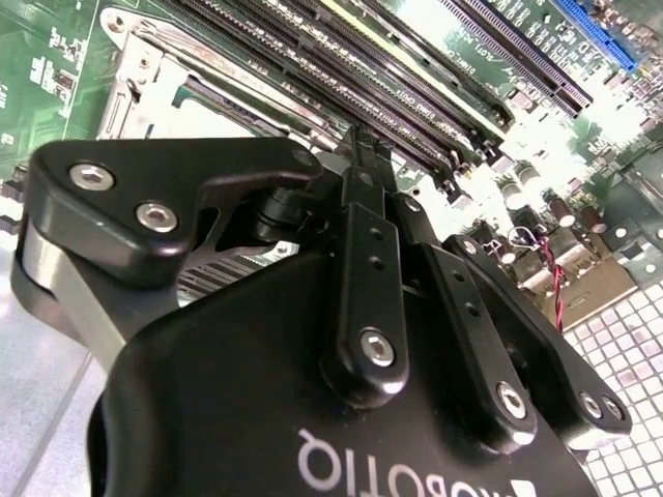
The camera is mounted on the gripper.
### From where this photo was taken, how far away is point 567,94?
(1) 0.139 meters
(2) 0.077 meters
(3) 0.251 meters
1

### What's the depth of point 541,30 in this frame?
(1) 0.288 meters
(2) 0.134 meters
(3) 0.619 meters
2

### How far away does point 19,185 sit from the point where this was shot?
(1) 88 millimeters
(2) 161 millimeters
2

